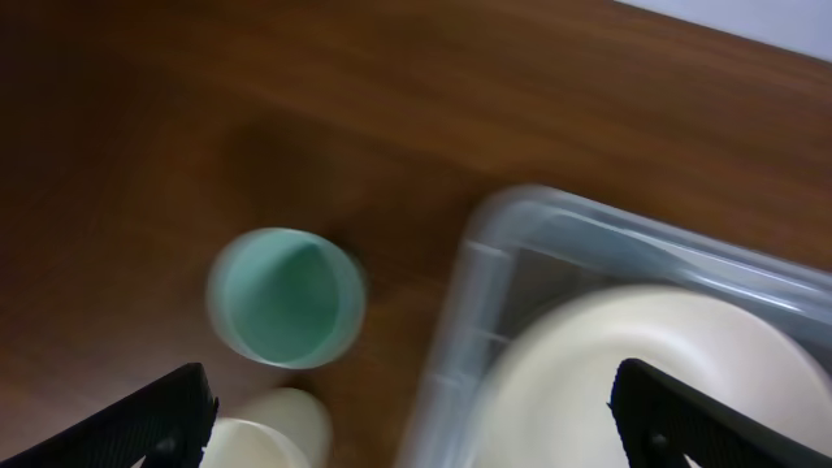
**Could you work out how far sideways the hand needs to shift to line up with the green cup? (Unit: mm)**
left by 91

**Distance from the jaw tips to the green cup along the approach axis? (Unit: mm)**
179

